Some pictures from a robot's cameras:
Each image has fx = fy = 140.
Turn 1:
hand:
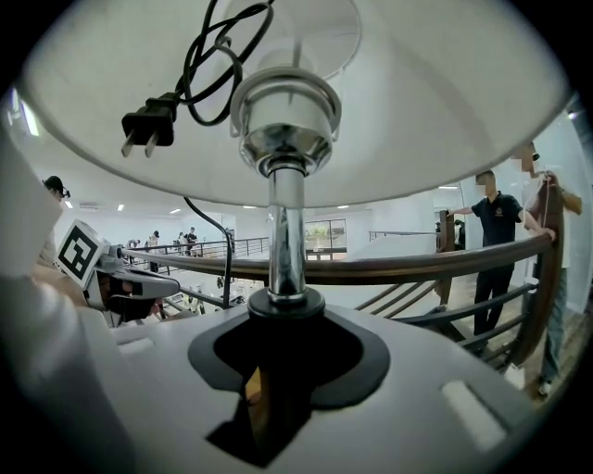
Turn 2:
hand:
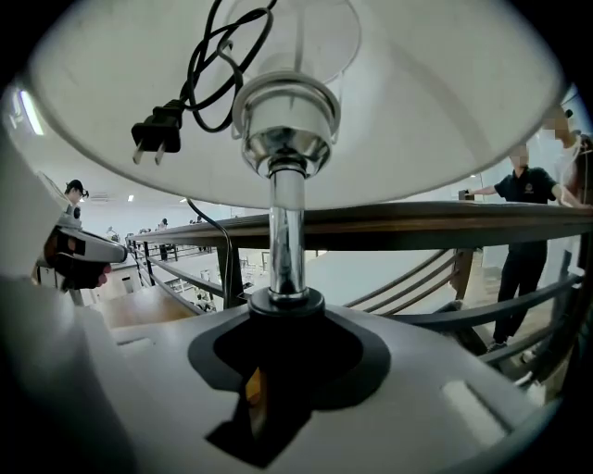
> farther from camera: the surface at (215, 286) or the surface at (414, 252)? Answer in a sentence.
The farther one is the surface at (414, 252).
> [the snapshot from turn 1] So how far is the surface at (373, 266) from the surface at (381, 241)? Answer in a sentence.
It's about 1.70 m.
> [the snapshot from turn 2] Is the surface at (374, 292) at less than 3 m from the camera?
yes
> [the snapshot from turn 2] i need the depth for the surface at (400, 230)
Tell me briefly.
Estimated at 0.19 m.
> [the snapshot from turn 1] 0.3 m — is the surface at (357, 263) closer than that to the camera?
no
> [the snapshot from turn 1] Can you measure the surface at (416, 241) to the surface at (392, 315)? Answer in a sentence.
It comes to 1.13 m.
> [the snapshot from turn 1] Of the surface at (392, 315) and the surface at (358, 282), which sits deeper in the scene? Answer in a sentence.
The surface at (392, 315) lies farther out.
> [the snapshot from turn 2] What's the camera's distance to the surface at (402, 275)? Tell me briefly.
1.49 m, roughly.
